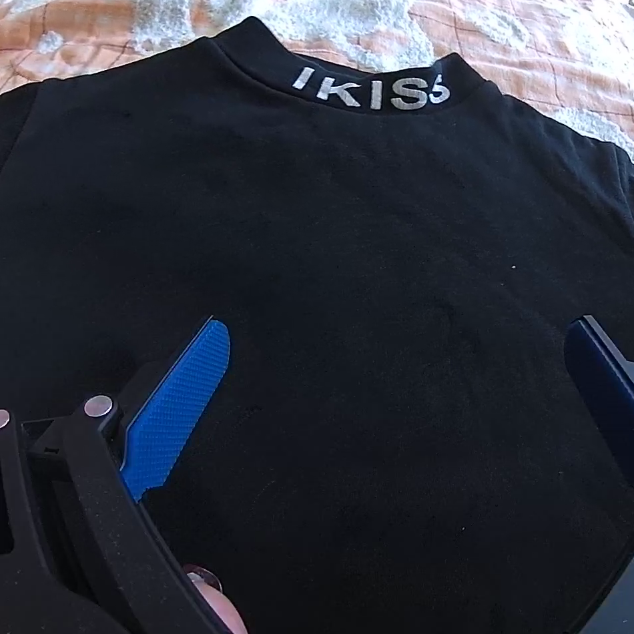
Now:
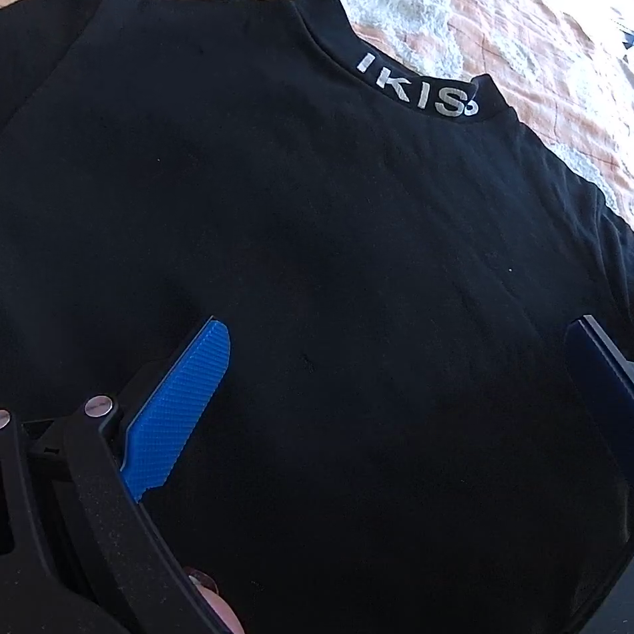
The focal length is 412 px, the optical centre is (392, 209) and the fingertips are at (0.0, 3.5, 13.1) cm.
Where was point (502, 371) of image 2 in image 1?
[500, 384]
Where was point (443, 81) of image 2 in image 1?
[397, 74]
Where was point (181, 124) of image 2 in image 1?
[110, 192]
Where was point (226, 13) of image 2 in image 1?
[149, 70]
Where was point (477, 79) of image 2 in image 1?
[441, 61]
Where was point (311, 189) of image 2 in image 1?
[241, 228]
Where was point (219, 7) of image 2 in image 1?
[143, 66]
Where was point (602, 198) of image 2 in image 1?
[625, 157]
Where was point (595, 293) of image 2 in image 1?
[632, 269]
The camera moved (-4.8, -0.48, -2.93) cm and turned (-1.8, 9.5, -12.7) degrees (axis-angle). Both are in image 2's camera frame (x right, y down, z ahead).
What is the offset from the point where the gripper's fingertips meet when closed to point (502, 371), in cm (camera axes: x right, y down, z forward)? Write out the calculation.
Same point in image 1: (500, 384)
Lens distortion: significant, but it mostly cancels in the depth
With the camera's turn undone = (500, 384) rotated by (1.8, -9.5, 12.7) degrees = (391, 377)
Shift in x = 391 - 502 = -111 px
Pixels from centre = 391 - 392 = -1 px
Depth = (focal length * move right - pixels from centre * move ahead) / shift = (412 * (-4.8) - (-1) * (-2.93)) / (-111) = (-1977.6 - 2.93) / (-111) = -1980.53 / (-111) = 17.8 cm
Right of the camera: about 5.2 cm
Down from the camera: about 7.6 cm
From the fingertips = (right, down, depth) - fingertips = (5.2, 7.6, 17.8) - (0.0, 3.5, 13.1) = (5.2, 4.1, 4.7) cm
Would closing now pinch that exact spot? no
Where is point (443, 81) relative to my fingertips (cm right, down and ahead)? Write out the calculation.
Same point in image 1: (397, 74)
Lens distortion: small
With the camera's turn undone = (397, 74) rotated by (1.8, -9.5, 12.7) degrees = (360, 56)
Shift in x = 360 - 443 = -83 px
Pixels from centre = 360 - 392 = -32 px
Depth = (focal length * move right - pixels from centre * move ahead) / shift = (412 * (-4.8) - (-32) * (-2.93)) / (-83) = (-1977.6 - 93.76) / (-83) = -2071.36 / (-83) = 25.0 cm
Right of the camera: about 3.2 cm
Down from the camera: about -8.0 cm
From the fingertips = (right, down, depth) - fingertips = (3.2, -8.0, 25.0) - (0.0, 3.5, 13.1) = (3.2, -11.5, 11.9) cm
Would closing now pinch that exact spot? no
